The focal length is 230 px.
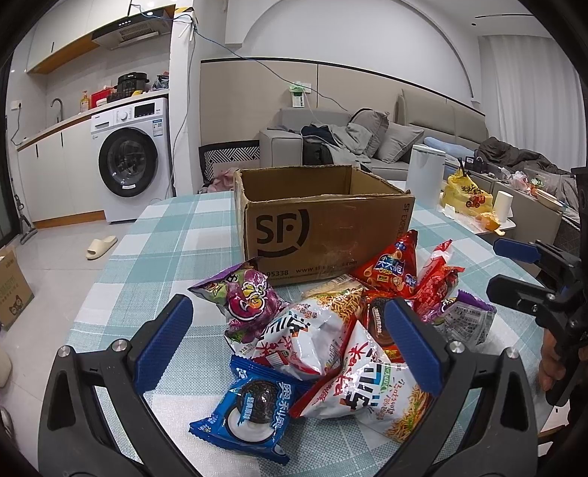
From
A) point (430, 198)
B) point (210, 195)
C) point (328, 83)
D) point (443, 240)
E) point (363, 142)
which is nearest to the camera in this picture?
point (443, 240)

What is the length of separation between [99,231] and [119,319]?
65.55 inches

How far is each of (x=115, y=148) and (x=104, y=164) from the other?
13.2 centimetres

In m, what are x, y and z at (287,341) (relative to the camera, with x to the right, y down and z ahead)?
(-0.004, 0.070, 0.144)

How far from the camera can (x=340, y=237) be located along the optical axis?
0.247m

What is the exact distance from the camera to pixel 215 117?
1729 millimetres

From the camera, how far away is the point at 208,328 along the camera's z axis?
0.670ft

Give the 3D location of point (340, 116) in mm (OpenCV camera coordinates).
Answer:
(421, -1087, 1834)

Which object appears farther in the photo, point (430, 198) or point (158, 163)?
point (158, 163)

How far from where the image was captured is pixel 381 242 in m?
0.269

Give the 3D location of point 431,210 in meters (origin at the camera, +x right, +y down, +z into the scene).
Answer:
(0.345, -0.068, 0.503)

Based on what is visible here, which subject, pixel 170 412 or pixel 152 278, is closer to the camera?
pixel 170 412

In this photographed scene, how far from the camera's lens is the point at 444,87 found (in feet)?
6.516

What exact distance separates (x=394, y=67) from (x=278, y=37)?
4.171 feet

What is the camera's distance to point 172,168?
4.474 ft

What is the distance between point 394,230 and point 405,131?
1.766 meters

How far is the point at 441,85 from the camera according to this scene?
197.0 centimetres

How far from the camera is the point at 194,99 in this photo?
1.382m

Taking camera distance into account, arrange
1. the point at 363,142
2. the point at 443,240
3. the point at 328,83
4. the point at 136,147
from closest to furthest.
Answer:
the point at 443,240, the point at 136,147, the point at 363,142, the point at 328,83

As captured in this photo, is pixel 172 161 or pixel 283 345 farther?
pixel 172 161

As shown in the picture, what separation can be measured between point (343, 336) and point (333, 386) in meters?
0.040

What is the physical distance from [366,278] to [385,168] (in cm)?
145.0

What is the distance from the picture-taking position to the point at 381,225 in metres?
0.255
